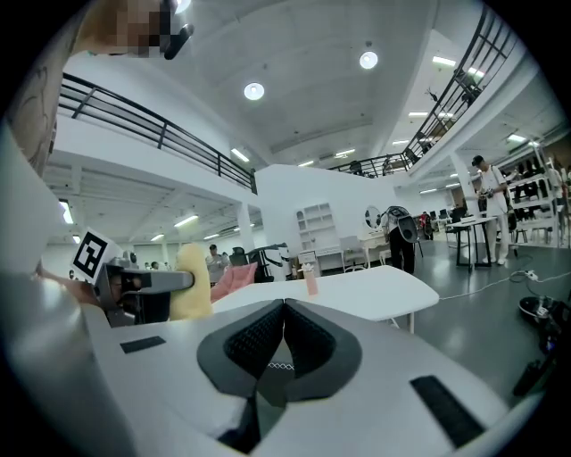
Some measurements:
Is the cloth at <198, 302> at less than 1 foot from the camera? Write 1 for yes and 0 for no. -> 1
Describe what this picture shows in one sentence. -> A fisheye view from a gripper with dark jaws over a white table, in a big white room with upper railings, ceiling lights and some people in the background.
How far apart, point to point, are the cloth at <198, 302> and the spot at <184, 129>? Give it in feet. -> 11.8 feet
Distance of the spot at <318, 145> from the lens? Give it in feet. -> 22.0 feet
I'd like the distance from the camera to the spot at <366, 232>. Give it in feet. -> 11.1 feet
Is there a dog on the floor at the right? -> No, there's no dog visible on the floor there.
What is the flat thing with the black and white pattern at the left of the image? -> A square fiducial marker tag
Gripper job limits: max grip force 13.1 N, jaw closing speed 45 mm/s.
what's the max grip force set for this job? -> The max grip force is 13.1 N.
